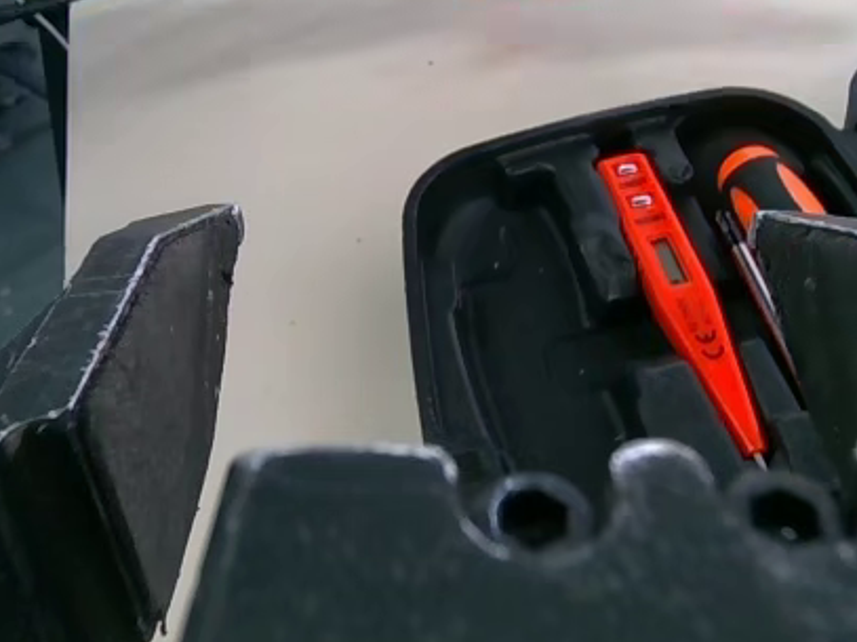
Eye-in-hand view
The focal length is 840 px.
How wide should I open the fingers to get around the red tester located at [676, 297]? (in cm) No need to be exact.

roughly 2 centimeters

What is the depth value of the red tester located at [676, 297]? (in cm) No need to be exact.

About 23 centimeters.

